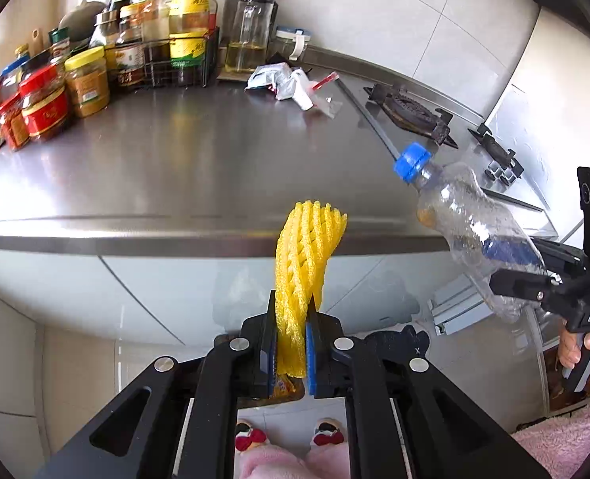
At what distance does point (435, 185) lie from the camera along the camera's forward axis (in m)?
0.137

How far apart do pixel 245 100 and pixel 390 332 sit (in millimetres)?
1076

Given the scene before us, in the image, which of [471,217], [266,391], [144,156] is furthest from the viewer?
[144,156]

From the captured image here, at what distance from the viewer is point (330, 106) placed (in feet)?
1.196

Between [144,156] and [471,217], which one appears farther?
[144,156]

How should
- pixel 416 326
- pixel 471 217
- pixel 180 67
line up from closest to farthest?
pixel 471 217 → pixel 180 67 → pixel 416 326

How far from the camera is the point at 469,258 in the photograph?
13.2 cm

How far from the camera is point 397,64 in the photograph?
1.879ft

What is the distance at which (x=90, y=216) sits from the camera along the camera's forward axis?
164mm

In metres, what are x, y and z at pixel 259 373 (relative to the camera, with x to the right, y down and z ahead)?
(-0.011, 0.042, 0.068)

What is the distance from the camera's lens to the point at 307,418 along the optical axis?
751 millimetres

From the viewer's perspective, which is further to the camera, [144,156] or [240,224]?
[144,156]

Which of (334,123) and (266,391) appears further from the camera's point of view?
(334,123)

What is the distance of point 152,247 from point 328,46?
2.229ft

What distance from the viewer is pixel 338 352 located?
0.239ft

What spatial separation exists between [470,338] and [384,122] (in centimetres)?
139.8

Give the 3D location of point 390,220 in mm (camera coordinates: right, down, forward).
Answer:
(101, -20, 243)

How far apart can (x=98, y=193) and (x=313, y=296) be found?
226mm

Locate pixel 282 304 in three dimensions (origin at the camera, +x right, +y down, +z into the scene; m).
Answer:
(-0.005, 0.026, 0.094)

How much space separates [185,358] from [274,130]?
2.798 feet

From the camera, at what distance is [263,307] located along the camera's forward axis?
1.414 feet

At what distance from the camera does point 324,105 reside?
347 millimetres

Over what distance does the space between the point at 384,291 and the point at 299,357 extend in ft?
1.443
